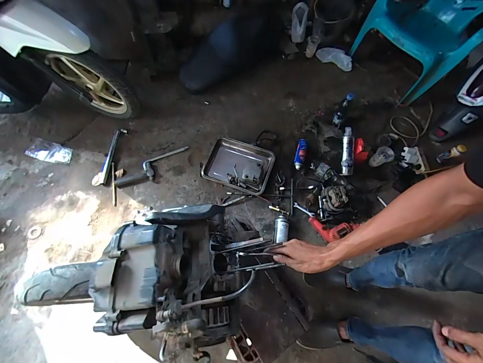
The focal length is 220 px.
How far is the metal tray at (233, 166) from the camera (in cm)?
124.2
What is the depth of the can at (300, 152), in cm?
125.0
